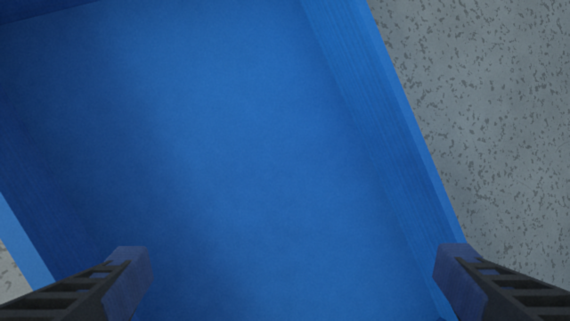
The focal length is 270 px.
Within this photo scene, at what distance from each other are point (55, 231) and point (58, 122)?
47 millimetres

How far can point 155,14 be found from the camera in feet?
0.415

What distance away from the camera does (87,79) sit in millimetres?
117

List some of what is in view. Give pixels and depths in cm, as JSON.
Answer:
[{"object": "tray", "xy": [220, 158], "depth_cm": 13.3}]

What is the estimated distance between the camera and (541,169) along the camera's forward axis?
0.711 ft

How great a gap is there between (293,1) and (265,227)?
0.123m

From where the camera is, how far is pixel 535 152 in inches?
8.48

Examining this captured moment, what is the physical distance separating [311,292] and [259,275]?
3.1 centimetres

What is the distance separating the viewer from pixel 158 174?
12.4 centimetres

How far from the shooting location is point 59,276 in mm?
82

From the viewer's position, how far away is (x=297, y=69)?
149 millimetres

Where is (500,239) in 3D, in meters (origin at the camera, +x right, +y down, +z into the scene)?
(0.156, 0.057, 0.198)

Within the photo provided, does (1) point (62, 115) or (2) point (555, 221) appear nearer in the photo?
(1) point (62, 115)

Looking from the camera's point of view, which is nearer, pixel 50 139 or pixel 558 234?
pixel 50 139

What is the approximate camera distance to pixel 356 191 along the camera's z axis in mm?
157

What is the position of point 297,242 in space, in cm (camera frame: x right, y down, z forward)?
(0.6, 4.3, 14.4)

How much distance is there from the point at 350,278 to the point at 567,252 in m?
0.207

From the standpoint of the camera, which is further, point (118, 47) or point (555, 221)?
point (555, 221)
